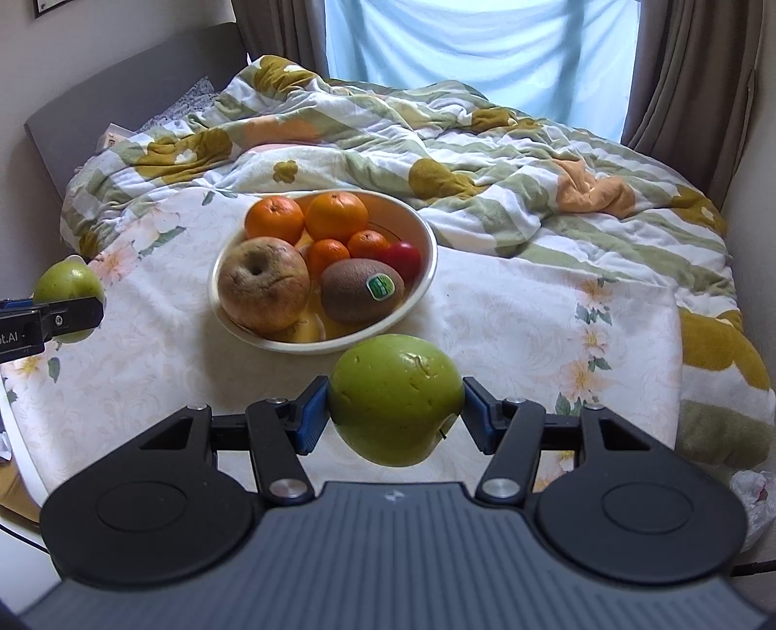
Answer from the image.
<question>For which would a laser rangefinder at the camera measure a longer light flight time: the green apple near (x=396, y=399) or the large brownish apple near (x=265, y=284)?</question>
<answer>The large brownish apple.</answer>
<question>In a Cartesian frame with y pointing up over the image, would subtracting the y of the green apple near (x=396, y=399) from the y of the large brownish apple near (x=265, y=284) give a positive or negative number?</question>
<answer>Positive.</answer>
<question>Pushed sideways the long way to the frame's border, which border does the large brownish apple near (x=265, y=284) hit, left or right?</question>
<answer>Right.</answer>
